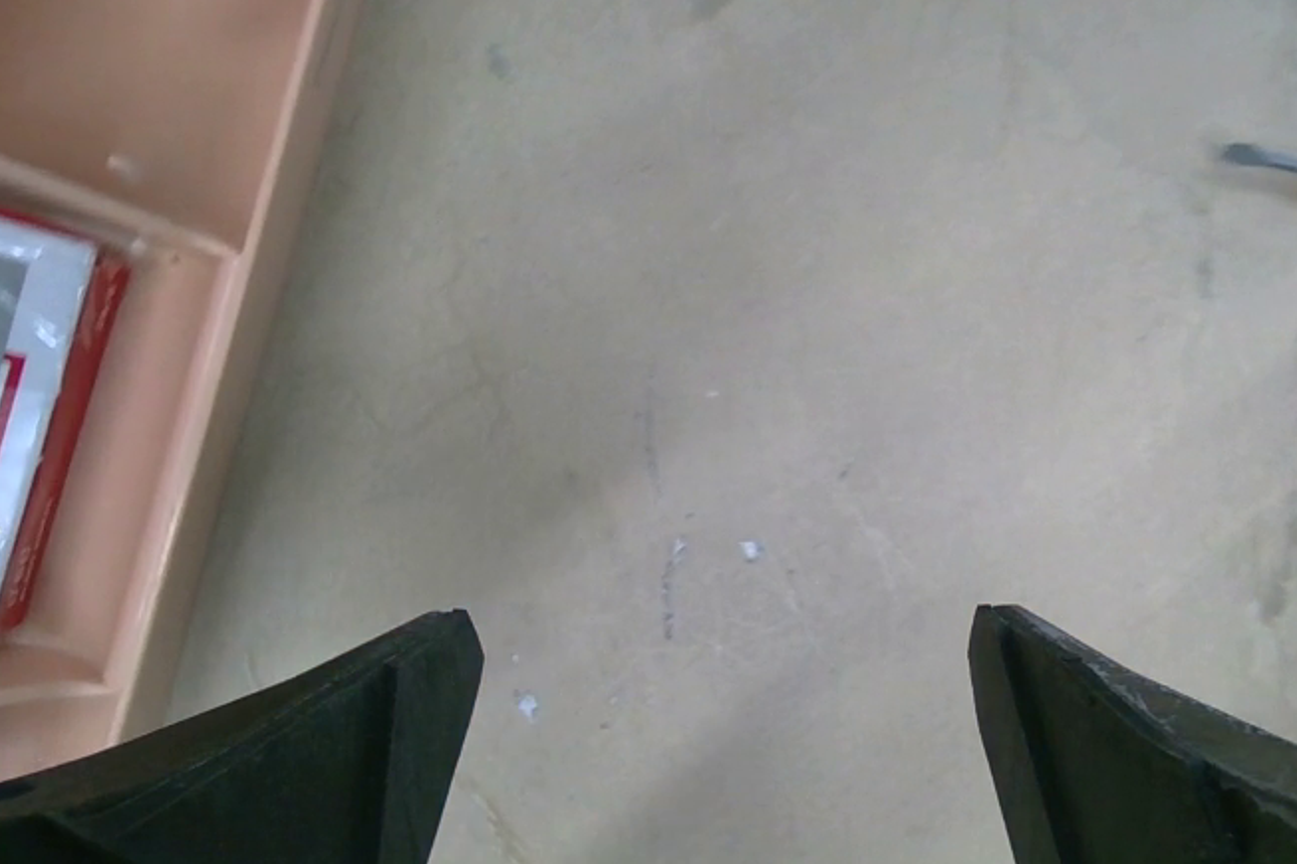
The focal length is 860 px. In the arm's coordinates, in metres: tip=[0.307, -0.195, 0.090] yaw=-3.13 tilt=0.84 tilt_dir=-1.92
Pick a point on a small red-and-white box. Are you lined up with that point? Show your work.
Small red-and-white box: at (16, 281)
Where the gripper would land if lowered straight down: (623, 559)
Gap right in the picture: about -0.109 m
Gap up in the picture: about 0.057 m
Picture right, in the arm's axes = (cos(yaw), sin(yaw)) = (cos(-3.13), sin(-3.13)) = (-1.000, -0.012)
Picture up, in the arm's axes = (-sin(yaw), cos(yaw)) = (0.012, -1.000)
Move = gap right * picture right + gap up * picture up = -0.109 * (-1.000, -0.012) + 0.057 * (0.012, -1.000) = (0.110, -0.056) m
Target = tip + move = (0.307, -0.195) + (0.110, -0.056) = (0.417, -0.251) m
Length of the move = sqrt(0.110^2 + (-0.056)^2) = 0.123 m
Lined up (within 0.02 m)? 0.123 >= 0.02, so no
